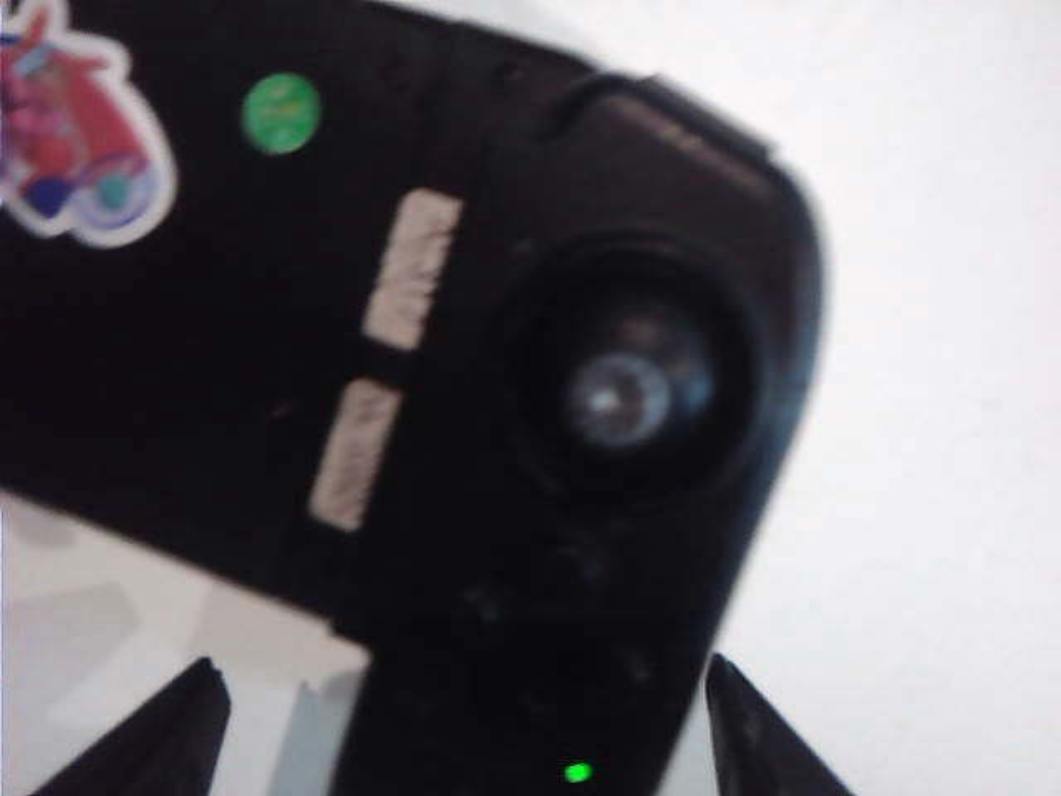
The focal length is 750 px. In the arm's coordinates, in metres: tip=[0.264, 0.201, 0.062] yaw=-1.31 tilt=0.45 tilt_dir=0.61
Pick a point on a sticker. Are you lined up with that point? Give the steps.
Sticker: at (87, 161)
Where the gripper would land: (469, 689)
Error right in the image ≈ -0.046 m
Error up in the image ≈ 0.065 m
Image right, in the arm's axes = (cos(yaw), sin(yaw)) = (cos(-1.31), sin(-1.31)) = (0.258, -0.966)
Image up, in the arm's axes = (-sin(yaw), cos(yaw)) = (0.966, 0.258)
Move = error right × image right + error up × image up = -0.046 × (0.258, -0.966) + 0.065 × (0.966, 0.258) = (0.051, 0.061) m
Target = tip + move = (0.264, 0.201) + (0.051, 0.061) = (0.315, 0.262) m
Length of the move = √(0.051² + 0.061²) = 0.080 m
Lined up (within 0.02 m)? 0.080 ≥ 0.02, so no
